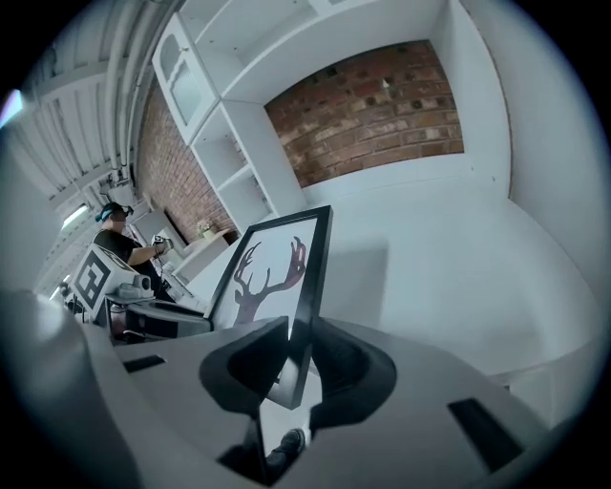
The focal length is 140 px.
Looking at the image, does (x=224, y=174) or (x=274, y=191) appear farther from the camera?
(x=224, y=174)

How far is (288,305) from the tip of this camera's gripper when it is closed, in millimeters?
17

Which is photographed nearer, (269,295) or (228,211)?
(269,295)

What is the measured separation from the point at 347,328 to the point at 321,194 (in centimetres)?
62.4

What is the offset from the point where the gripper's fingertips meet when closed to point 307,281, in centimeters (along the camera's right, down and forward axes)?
(1.2, -2.3, 1.8)

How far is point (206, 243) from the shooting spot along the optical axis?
1.158m

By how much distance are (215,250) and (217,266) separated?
29.64 inches

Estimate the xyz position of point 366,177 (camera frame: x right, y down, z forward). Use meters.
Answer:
(0.250, -0.276, 0.505)

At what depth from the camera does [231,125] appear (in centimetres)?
35.4

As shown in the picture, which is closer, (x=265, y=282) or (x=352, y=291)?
(x=265, y=282)

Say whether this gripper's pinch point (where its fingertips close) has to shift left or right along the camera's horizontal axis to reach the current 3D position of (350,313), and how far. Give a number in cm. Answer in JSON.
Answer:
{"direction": "right", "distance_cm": 6.8}

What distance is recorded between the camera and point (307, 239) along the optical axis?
0.487 ft

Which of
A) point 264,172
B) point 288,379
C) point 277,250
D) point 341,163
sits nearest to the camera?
point 288,379

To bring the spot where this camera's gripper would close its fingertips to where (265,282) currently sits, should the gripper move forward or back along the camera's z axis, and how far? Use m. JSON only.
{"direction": "forward", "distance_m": 0.035}

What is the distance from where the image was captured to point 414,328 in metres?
0.119

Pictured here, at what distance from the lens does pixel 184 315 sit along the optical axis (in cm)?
13.6

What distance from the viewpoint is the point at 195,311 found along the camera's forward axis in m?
0.165

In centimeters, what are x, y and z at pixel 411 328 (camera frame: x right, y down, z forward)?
(11.7, 8.6, 12.0)

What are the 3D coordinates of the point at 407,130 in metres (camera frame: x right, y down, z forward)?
(0.405, -0.453, 0.391)

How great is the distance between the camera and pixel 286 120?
1.786 ft

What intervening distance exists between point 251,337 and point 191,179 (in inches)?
61.79

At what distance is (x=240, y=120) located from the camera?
37.3 centimetres

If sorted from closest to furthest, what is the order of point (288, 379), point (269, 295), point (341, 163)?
1. point (288, 379)
2. point (269, 295)
3. point (341, 163)

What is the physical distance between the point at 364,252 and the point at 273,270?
0.177 m

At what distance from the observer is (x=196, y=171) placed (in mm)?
985

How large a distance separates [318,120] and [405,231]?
0.593m

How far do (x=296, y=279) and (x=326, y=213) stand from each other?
0.080 m
